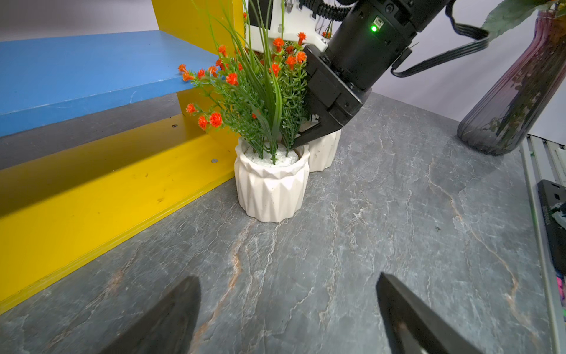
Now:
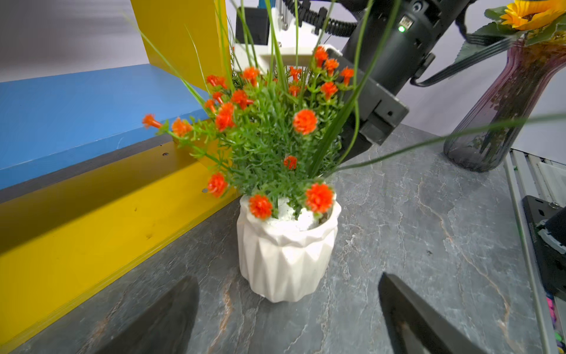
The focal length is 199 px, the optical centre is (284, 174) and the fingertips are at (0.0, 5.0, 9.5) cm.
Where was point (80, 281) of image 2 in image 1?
[95, 237]
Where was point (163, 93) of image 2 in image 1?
[174, 55]
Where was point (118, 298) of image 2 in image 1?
[131, 254]
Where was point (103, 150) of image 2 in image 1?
[117, 102]
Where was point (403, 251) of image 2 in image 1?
[411, 226]
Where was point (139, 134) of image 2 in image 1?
[152, 89]
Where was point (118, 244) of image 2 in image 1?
[130, 206]
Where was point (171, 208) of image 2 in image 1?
[181, 176]
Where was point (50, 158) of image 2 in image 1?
[66, 105]
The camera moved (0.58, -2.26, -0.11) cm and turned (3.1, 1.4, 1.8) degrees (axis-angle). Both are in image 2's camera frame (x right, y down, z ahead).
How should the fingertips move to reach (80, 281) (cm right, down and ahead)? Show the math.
Match in image 1: (95, 237)
Lens distortion: small, but non-square pixels can throw off triangulation
Estimated depth: about 20.2 cm
Right of the camera: about -20.9 cm
Down from the camera: about 10.2 cm
Offset = (right, down, depth) - fingertips = (-20.9, 10.2, 20.2) - (0.0, 5.0, 9.5) = (-20.9, 5.2, 10.7) cm
Between the fingers? no
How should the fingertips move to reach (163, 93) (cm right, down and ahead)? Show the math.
Match in image 1: (174, 55)
Lens distortion: small, but non-square pixels can throw off triangulation
Estimated depth: about 23.2 cm
Right of the camera: about -14.2 cm
Down from the camera: about -8.9 cm
Offset = (right, down, depth) - fingertips = (-14.2, -8.9, 23.2) - (0.0, 5.0, 9.5) = (-14.2, -13.9, 13.7) cm
Between the fingers? no
